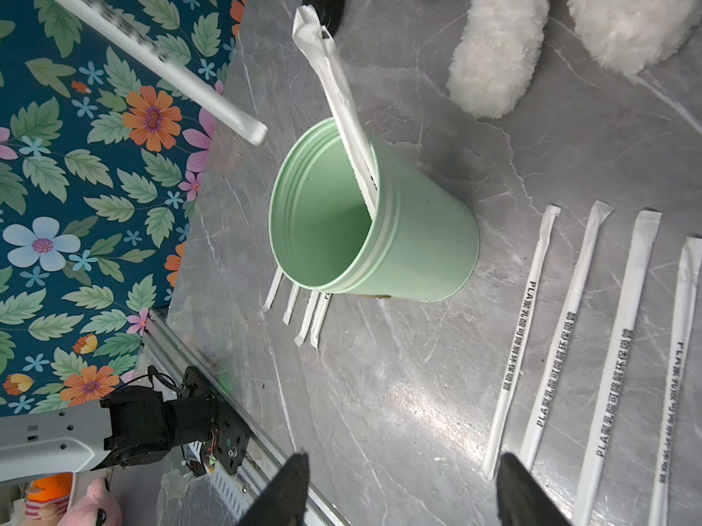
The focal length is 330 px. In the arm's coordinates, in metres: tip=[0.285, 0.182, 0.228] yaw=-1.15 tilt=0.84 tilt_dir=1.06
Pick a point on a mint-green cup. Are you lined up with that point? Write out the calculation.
Mint-green cup: pixel (411, 253)
Going straight down, the gripper lands at: (539, 391)
Gap right in the picture: about -0.054 m
Gap up in the picture: about 0.092 m
Picture right, in the arm's axes = (cos(yaw), sin(yaw)) = (cos(-1.15), sin(-1.15)) = (0.408, -0.913)
Picture up, in the arm's axes = (-sin(yaw), cos(yaw)) = (0.913, 0.408)
Move = gap right * picture right + gap up * picture up = -0.054 * (0.408, -0.913) + 0.092 * (0.913, 0.408) = (0.062, 0.087) m
Goal = tip + move = (0.285, 0.182) + (0.062, 0.087) = (0.347, 0.269) m
Distance to move = sqrt(0.062^2 + 0.087^2) = 0.107 m
Lined up (within 0.02 m)? 0.107 >= 0.02, so no
